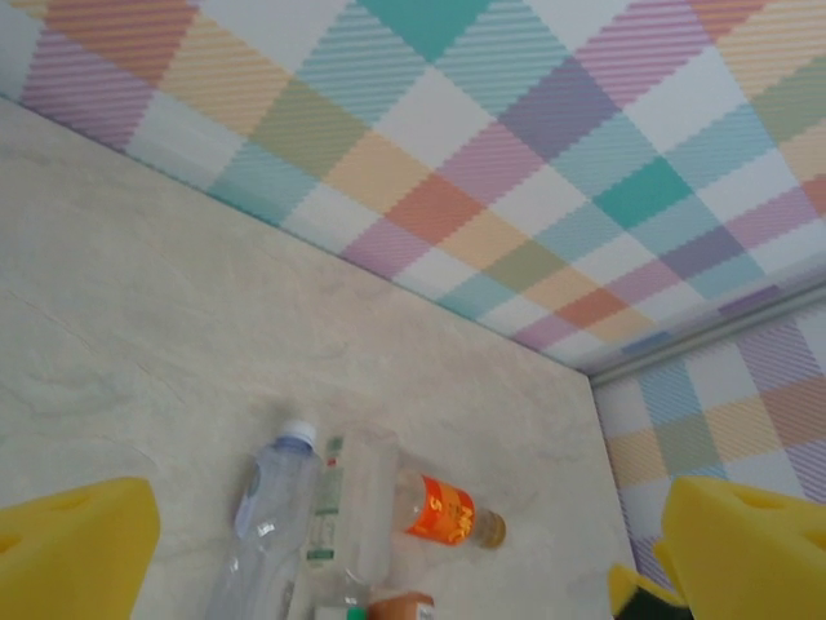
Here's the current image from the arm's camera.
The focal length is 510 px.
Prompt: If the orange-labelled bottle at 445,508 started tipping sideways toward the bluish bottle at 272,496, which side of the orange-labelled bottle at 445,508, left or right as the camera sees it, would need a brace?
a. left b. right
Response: a. left

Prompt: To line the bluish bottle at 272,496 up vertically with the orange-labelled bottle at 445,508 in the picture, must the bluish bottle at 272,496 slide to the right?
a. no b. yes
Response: b. yes

